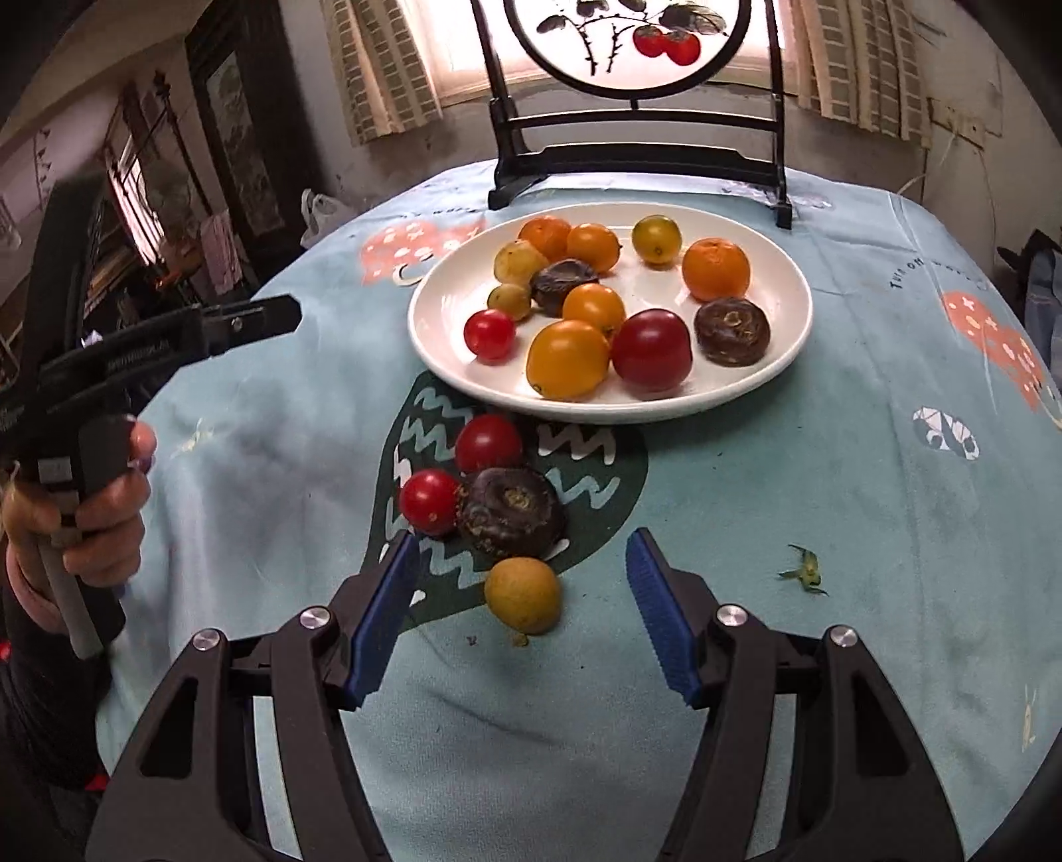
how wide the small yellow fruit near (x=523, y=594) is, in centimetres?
2.7

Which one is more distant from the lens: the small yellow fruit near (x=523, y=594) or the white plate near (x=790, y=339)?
white plate

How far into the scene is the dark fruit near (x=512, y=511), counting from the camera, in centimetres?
15.3

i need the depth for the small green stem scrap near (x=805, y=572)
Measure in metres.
0.124

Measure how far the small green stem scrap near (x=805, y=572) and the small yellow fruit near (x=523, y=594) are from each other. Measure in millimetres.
109

